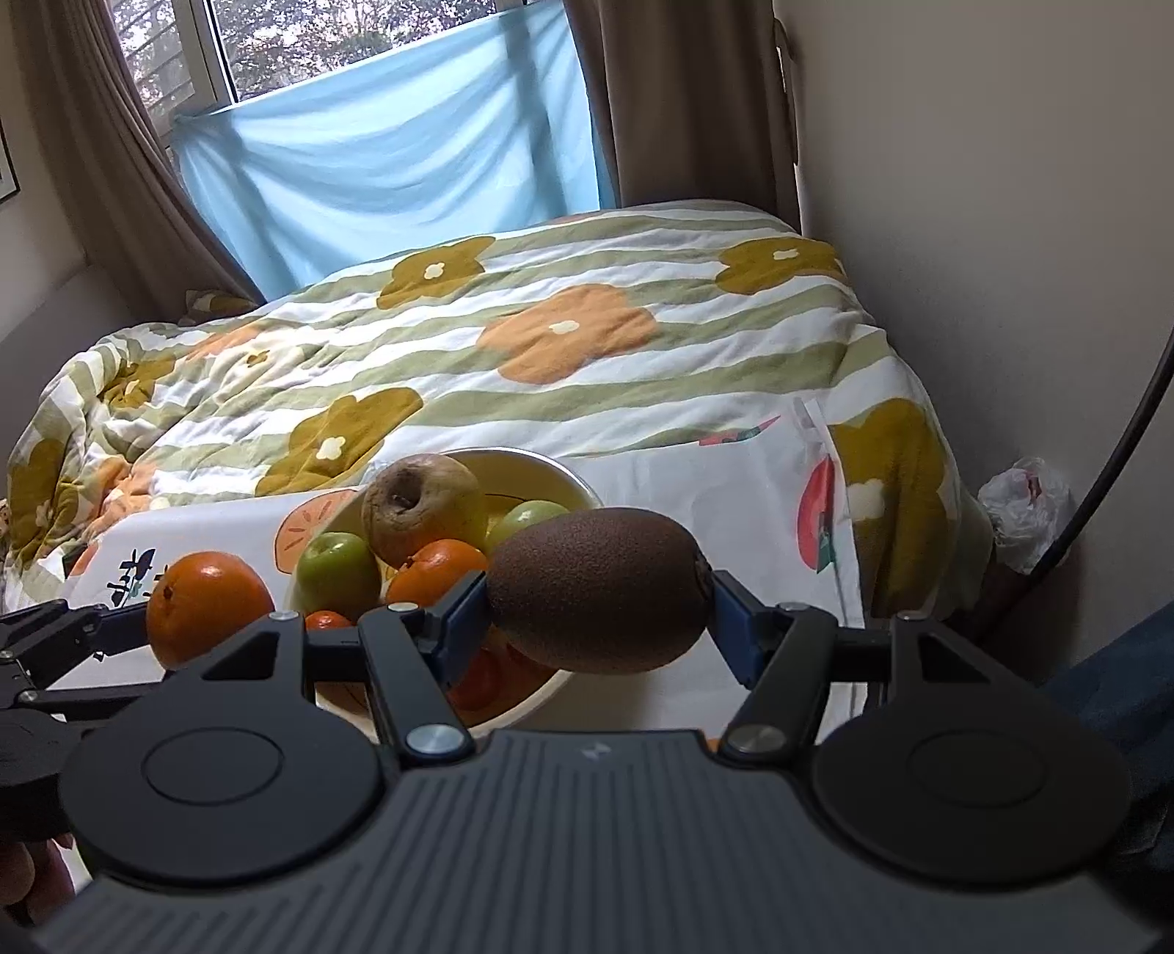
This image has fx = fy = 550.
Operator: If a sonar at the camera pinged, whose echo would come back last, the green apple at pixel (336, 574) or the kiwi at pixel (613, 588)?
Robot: the green apple
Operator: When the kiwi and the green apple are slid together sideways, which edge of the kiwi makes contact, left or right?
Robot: left
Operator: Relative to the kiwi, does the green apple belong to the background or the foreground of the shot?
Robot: the background
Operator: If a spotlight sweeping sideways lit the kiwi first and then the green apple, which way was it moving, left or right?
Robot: left
